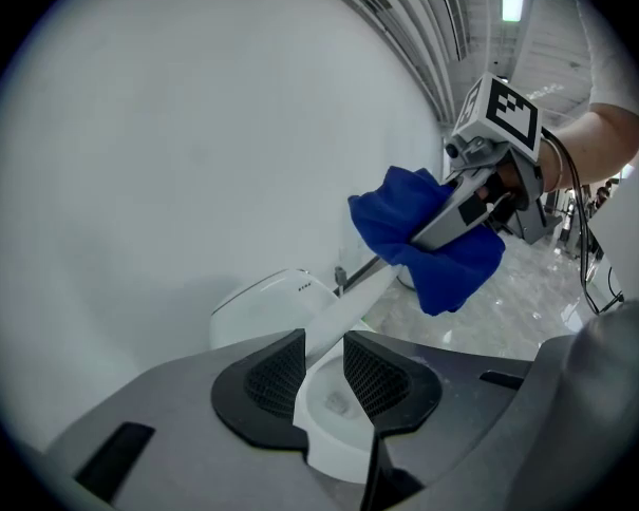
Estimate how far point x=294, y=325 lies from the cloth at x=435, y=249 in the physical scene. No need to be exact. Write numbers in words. forty-six centimetres
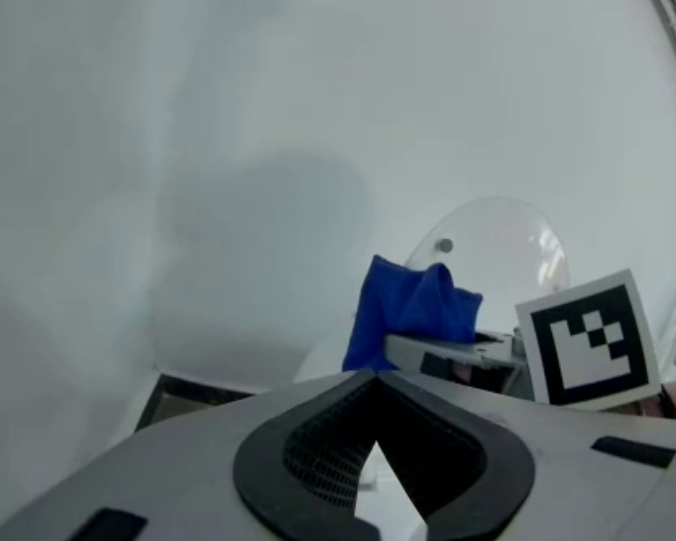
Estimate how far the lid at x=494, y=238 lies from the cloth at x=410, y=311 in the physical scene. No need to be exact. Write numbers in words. seventeen centimetres
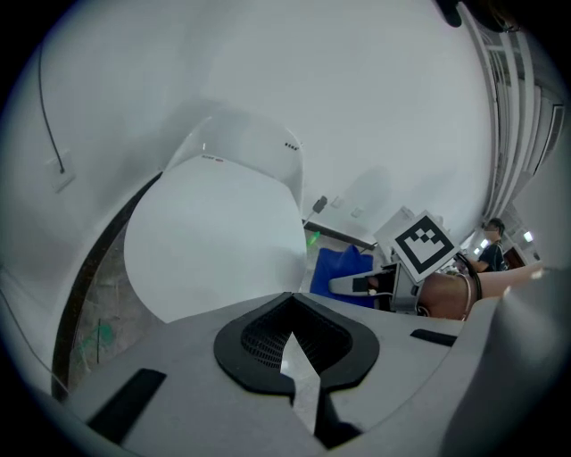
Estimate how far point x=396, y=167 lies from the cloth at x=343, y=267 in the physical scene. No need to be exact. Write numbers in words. one hundred eleven centimetres
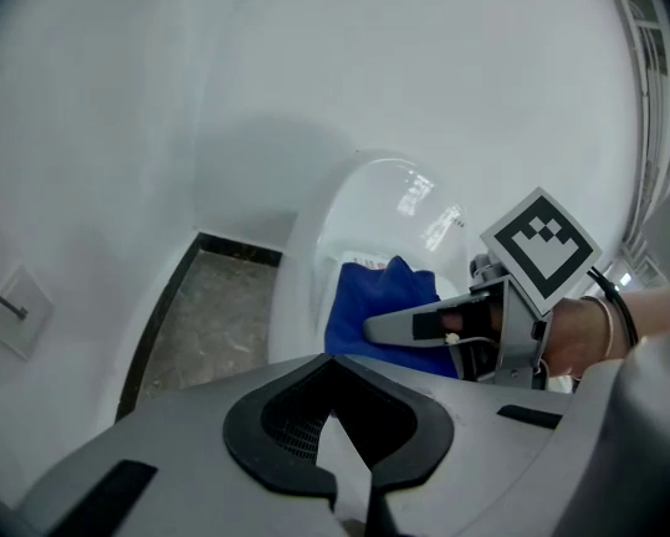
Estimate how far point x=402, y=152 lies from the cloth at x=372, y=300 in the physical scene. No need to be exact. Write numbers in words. fifty-seven centimetres
